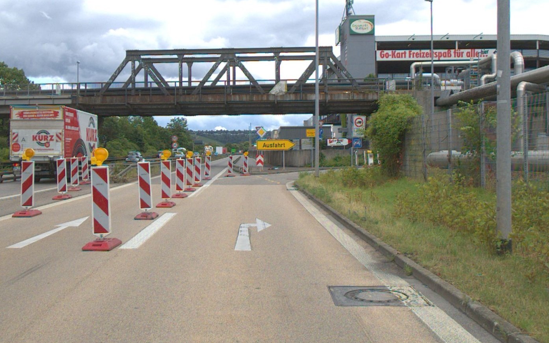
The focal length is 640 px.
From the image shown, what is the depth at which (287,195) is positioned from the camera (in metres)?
23.6

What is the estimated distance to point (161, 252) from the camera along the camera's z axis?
9913 mm

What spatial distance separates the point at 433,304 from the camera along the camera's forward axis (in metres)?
6.77

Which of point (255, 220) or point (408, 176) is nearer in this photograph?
point (255, 220)

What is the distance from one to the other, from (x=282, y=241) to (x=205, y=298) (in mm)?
4510

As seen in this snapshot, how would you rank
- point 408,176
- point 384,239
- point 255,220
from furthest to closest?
1. point 408,176
2. point 255,220
3. point 384,239

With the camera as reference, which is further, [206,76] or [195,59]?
[195,59]

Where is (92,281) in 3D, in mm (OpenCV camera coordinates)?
(-2146, 1242, 7493)

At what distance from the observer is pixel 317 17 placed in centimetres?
3041

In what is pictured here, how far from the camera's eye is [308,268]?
28.7 ft

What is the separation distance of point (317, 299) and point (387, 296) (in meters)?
0.78

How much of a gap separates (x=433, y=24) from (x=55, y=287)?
43.3 metres

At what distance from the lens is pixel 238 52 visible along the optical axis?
6543 centimetres

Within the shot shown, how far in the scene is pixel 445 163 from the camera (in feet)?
72.3

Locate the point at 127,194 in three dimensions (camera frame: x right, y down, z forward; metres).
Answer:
(-5.39, 0.80, 23.19)

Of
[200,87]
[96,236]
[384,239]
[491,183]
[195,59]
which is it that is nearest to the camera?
[384,239]

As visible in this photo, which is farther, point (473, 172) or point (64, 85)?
point (64, 85)

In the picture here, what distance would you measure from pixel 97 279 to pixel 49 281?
546mm

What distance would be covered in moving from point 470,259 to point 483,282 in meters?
1.61

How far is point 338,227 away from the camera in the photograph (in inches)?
528

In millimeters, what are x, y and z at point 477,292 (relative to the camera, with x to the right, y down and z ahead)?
(2054, 1167, 6587)

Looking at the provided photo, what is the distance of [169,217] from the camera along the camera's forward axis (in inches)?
596

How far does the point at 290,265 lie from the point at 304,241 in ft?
8.26
